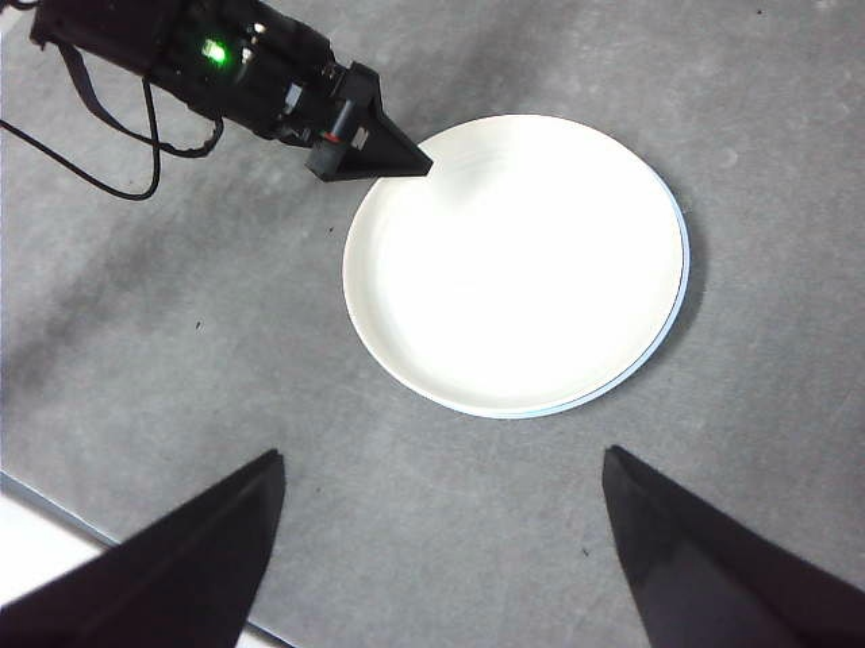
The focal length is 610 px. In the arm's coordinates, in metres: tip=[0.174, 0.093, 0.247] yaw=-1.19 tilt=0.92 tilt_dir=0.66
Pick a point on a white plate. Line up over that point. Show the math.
White plate: at (515, 277)
Where the gripper would land: (589, 584)
Error right in the picture: about -0.026 m
Error up in the picture: about 0.183 m
Picture right, in the arm's axes = (cos(yaw), sin(yaw)) = (cos(-1.19), sin(-1.19)) = (0.372, -0.928)
Picture up, in the arm's axes = (-sin(yaw), cos(yaw)) = (0.928, 0.372)
Move = error right * picture right + error up * picture up = -0.026 * (0.372, -0.928) + 0.183 * (0.928, 0.372) = (0.160, 0.092) m
New position = tip + move = (0.174, 0.093) + (0.160, 0.092) = (0.334, 0.185) m
Length of the move = sqrt(0.160^2 + 0.092^2) = 0.185 m
Already lined up (within 0.02 m)? 0.185 >= 0.02, so no
